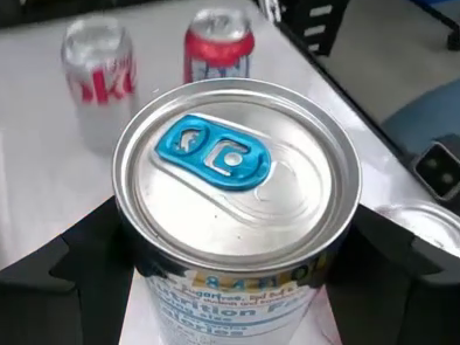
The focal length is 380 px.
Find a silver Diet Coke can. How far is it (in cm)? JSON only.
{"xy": [98, 47], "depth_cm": 31.6}
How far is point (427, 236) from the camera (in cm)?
19.4
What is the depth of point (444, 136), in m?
0.339
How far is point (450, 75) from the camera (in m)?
1.780
